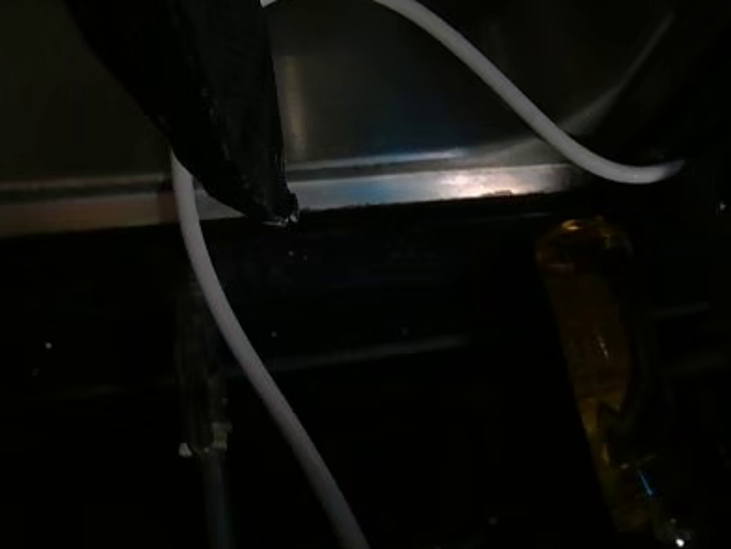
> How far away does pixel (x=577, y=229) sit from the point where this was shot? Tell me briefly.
Roughly 52.4 cm.
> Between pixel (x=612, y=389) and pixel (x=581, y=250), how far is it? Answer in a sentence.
They're about 10.1 cm apart.
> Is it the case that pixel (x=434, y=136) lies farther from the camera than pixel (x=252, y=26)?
yes
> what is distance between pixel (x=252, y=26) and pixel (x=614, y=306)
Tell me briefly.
~45.4 cm
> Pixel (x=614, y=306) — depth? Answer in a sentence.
It's about 50.0 cm away.
